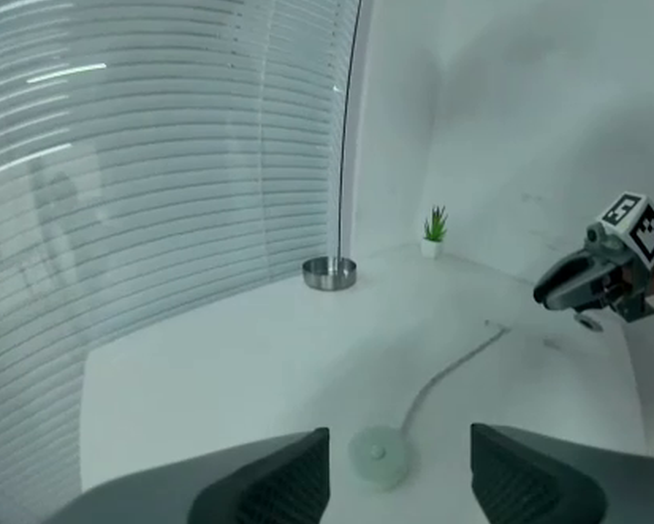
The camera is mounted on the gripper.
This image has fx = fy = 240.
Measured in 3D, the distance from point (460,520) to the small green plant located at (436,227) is 59.5 centimeters.
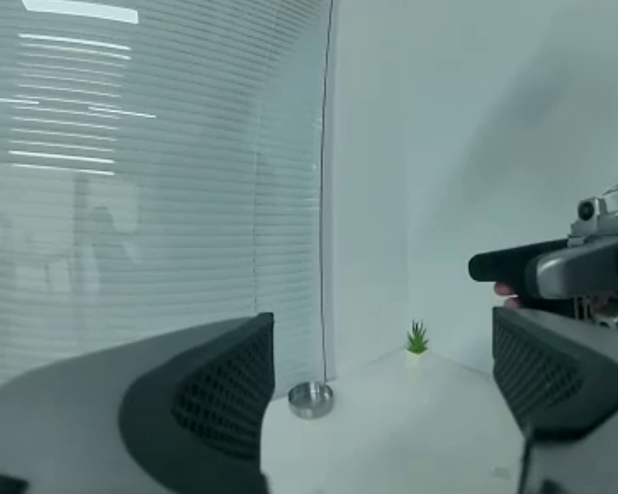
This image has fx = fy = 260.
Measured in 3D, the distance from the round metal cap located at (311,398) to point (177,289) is 38.0 centimeters.
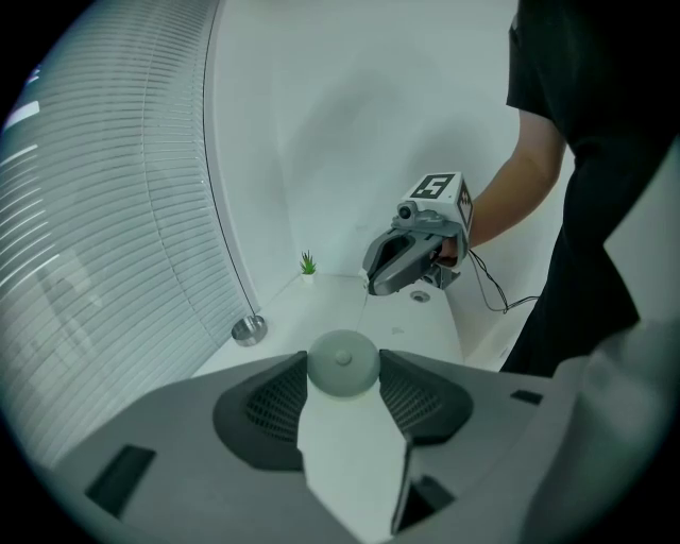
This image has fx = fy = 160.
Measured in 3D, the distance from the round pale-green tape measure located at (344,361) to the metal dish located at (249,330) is 43.4 centimeters.
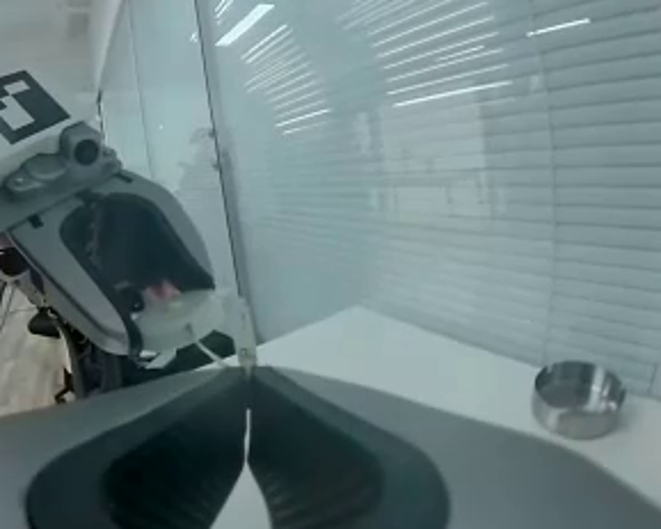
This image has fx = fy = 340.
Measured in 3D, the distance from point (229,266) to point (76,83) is 419.1 centimeters.
